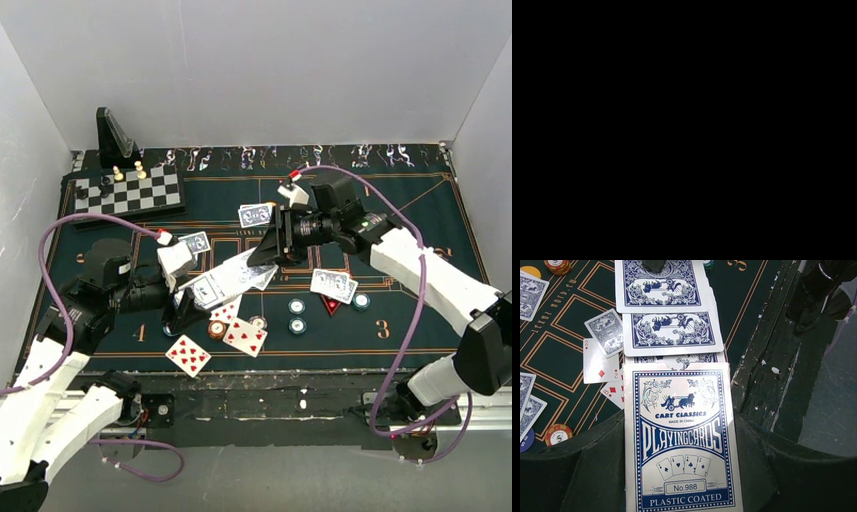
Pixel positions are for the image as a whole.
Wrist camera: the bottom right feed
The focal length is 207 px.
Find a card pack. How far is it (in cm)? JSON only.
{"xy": [680, 439], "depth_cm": 11.6}
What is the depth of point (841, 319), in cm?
46.6
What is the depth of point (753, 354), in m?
0.423
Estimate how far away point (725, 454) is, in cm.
3.5
